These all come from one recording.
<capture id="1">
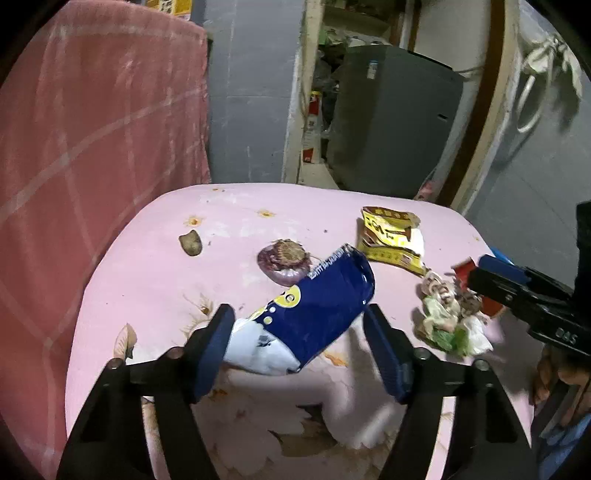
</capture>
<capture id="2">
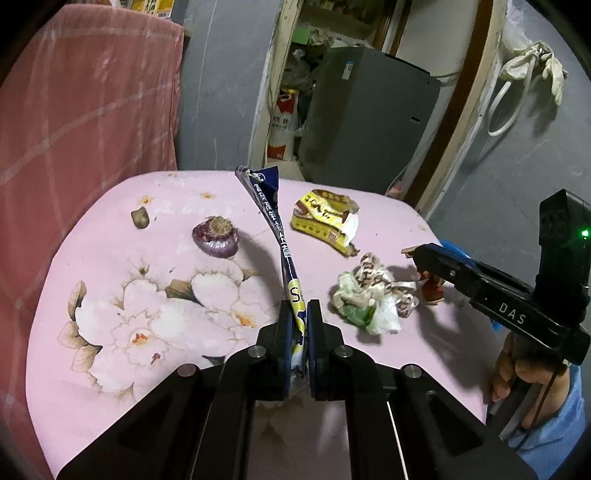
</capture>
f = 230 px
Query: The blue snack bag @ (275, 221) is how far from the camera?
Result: 13.2 cm
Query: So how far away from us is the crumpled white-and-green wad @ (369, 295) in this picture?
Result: 14.8 cm
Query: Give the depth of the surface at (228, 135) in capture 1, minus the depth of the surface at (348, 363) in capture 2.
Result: 45.5 cm
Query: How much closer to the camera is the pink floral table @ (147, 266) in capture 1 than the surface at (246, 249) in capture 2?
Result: 4.1 cm
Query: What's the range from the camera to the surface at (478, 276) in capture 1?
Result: 12.6 cm
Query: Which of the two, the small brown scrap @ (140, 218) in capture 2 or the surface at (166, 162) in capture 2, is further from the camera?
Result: the surface at (166, 162) in capture 2
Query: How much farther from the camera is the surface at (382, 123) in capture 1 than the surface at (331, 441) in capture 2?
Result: 75.6 cm
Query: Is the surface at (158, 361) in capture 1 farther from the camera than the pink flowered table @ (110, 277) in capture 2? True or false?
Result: false
